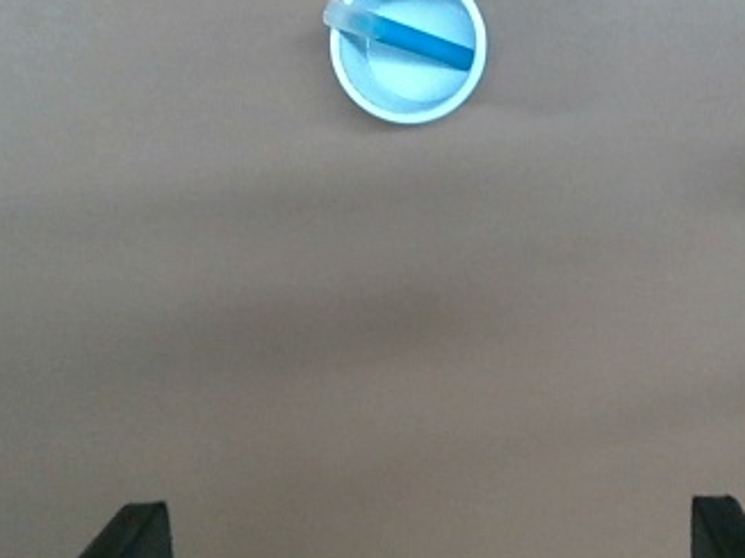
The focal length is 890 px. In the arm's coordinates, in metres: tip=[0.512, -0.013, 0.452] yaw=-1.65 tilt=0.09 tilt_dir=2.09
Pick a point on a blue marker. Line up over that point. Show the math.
Blue marker: pixel (420, 44)
Spot straight below the gripper: (519, 168)
Offset right in the image ≈ -0.059 m
Offset up in the image ≈ 0.086 m
Image right, in the arm's axes = (cos(yaw), sin(yaw)) = (cos(-1.65), sin(-1.65)) = (-0.079, -0.997)
Image up, in the arm's axes = (-sin(yaw), cos(yaw)) = (0.997, -0.079)
Move = offset right × image right + offset up × image up = -0.059 × (-0.079, -0.997) + 0.086 × (0.997, -0.079) = (0.090, 0.052) m
Target = tip + move = (0.512, -0.013) + (0.090, 0.052) = (0.602, 0.039) m
Length of the move = √(0.090² + 0.052²) = 0.104 m
Lined up to begin with (within 0.02 m)? 0.104 ≥ 0.02, so no
